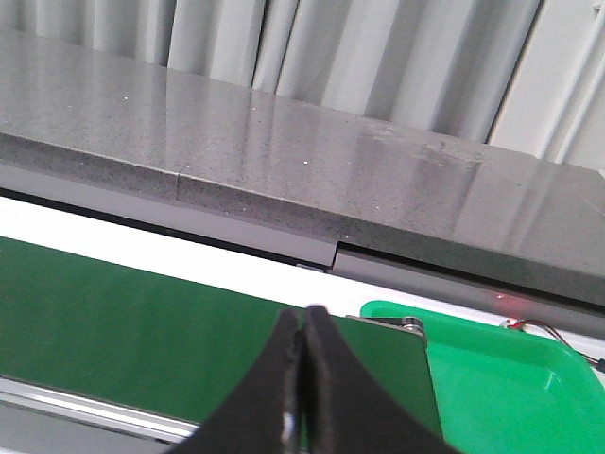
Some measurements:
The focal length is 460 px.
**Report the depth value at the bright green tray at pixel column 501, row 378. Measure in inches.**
20.6 in, roughly.

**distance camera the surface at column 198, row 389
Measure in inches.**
Close to 13.2 in.

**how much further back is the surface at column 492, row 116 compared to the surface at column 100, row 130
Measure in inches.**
It's 17.6 in farther away.

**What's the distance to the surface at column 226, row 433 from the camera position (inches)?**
It's 2.5 in away.

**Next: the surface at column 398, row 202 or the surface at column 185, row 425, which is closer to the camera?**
The surface at column 185, row 425 sits closer.

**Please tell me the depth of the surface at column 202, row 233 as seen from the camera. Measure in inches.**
About 25.3 in from the camera.

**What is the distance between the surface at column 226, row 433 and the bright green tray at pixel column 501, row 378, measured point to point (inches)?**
Just about 21.2 in.

